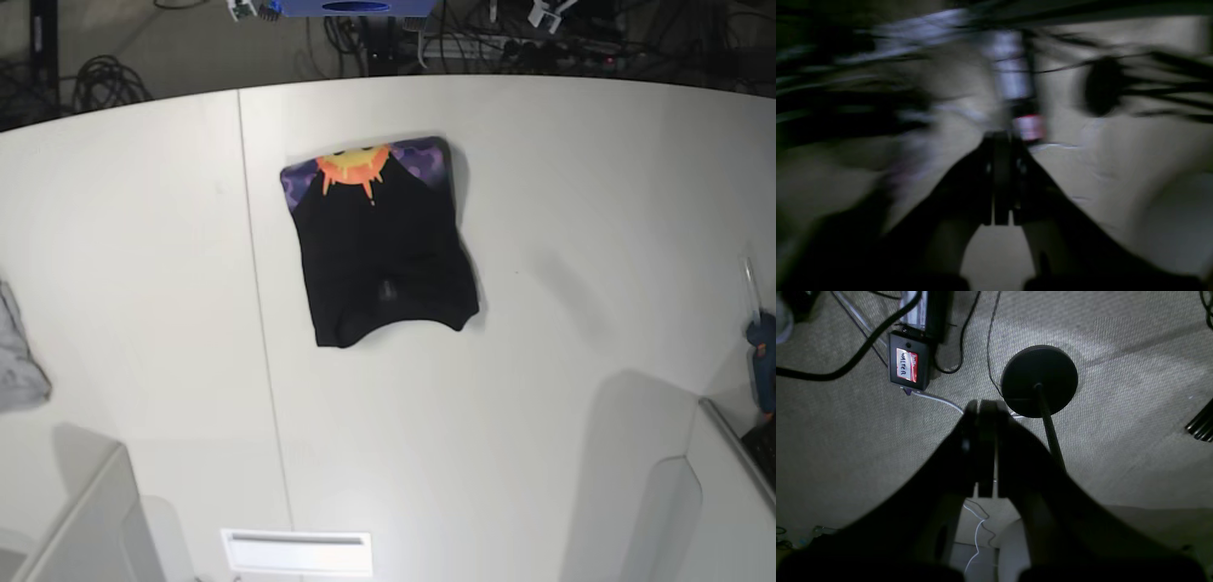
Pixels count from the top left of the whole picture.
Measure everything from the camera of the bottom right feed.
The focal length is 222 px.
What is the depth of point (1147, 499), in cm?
96.5
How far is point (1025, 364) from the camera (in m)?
0.568
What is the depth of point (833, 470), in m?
0.939
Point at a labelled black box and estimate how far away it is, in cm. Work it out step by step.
Position in the image: (909, 366)
Edges: (909, 337), (909, 387)
Size in pixels = 387 − 337 = 50 px
Physical size ≈ 12.2 cm
Distance = focal length × physical size / size in pixels = 222 × 12.2 / 50 = 54.2 cm
